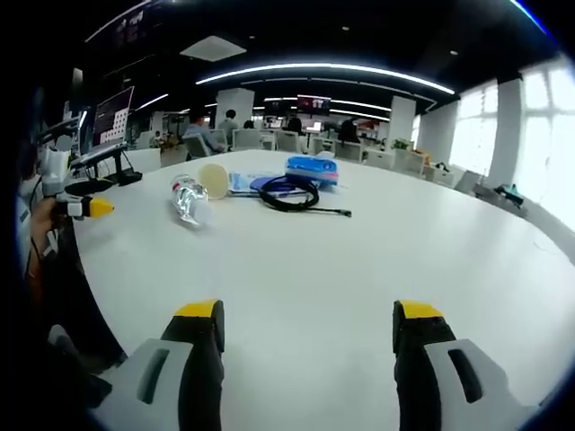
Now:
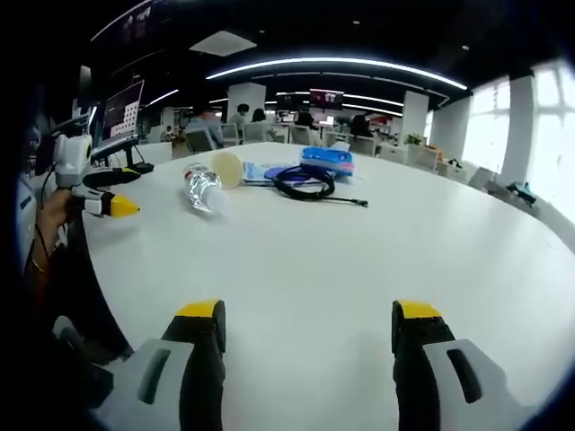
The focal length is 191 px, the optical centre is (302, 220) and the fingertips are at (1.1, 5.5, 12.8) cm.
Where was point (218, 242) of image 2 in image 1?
[206, 254]
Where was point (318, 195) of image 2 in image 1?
[302, 206]
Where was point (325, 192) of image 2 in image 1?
[309, 203]
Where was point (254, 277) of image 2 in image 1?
[242, 287]
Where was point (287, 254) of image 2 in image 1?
[273, 265]
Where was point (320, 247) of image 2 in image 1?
[304, 258]
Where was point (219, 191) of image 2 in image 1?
[206, 203]
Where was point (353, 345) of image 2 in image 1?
[348, 352]
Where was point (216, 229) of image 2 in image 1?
[204, 240]
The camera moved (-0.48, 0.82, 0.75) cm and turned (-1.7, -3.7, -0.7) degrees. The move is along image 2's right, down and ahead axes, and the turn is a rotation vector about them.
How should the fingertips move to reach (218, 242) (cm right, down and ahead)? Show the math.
In image 1: (206, 254)
Lens distortion: small
With the camera's turn undone = (206, 254) rotated by (1.7, 3.7, 0.7) degrees = (221, 246)
Disparity in y = 246 − 242 = 4 px, too small to triangulate
Depth ≈ 21.0 cm
Right of the camera ≈ -9.9 cm
Down from the camera ≈ 2.7 cm
Offset = (right, down, depth) − fingertips = (-9.9, 2.7, 21.0) − (1.1, 5.5, 12.8) = (-11.0, -2.8, 8.2) cm
Would closing now pinch that exact spot? no
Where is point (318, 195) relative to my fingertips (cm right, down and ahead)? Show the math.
In image 1: (302, 206)
Lens distortion: small
With the camera's turn undone = (302, 206) rotated by (1.7, 3.7, 0.7) degrees = (315, 200)
Disparity in y = 200 − 195 = 5 px, too small to triangulate
Depth ≈ 33.5 cm
Right of the camera = (x − centre x) × depth / focal length = (318 − 302) × 33.5 / 191 = 2.8 cm
Down from the camera = (y − centre y) × depth / focal length = (195 − 220) × 33.5 / 191 = -4.4 cm
Offset = (right, down, depth) − fingertips = (2.8, -4.4, 33.5) − (1.1, 5.5, 12.8) = (1.7, -9.9, 20.7) cm
Would closing now pinch that exact spot? no
